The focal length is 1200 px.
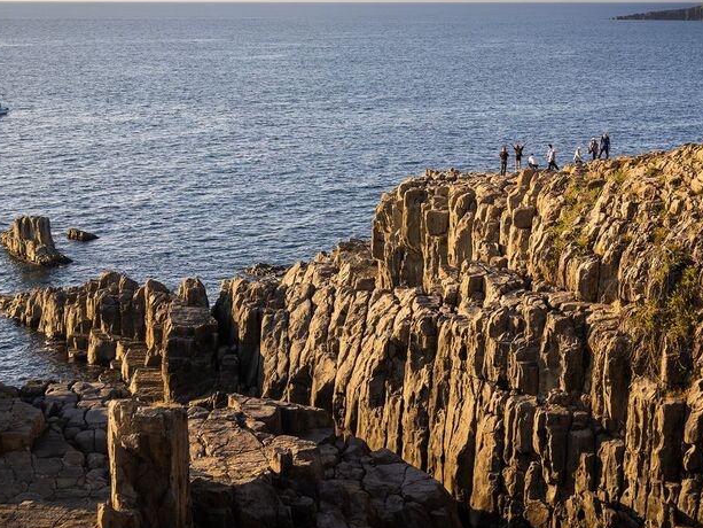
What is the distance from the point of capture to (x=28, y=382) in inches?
2516

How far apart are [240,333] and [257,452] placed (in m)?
20.7

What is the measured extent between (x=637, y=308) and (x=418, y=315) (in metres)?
11.8

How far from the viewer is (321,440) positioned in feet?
181

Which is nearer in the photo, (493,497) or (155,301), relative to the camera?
(493,497)

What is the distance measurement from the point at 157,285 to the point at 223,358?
11120 millimetres

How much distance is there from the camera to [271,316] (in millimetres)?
70019

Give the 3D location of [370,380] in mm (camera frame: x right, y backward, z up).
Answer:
(1001, -61612, -5973)

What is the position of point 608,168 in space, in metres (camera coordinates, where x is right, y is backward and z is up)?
(14.38, -67.03, 5.36)

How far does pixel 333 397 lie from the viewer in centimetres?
6424

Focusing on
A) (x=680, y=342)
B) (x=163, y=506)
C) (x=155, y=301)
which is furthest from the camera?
(x=155, y=301)

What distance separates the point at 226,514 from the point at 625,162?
33231mm

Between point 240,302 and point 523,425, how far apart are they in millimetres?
24609

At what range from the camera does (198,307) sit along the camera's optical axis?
75.2m

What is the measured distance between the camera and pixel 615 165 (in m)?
67.3

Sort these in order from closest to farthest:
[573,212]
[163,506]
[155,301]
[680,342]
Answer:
[163,506] < [680,342] < [573,212] < [155,301]

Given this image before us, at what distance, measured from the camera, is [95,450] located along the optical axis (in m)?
52.8

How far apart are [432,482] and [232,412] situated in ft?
35.7

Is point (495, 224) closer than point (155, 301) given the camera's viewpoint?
Yes

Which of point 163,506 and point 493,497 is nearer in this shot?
point 163,506

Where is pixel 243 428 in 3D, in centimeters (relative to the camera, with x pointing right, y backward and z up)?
(-487, -5434, -743)

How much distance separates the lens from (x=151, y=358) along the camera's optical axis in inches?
2919

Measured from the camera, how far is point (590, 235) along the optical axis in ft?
193
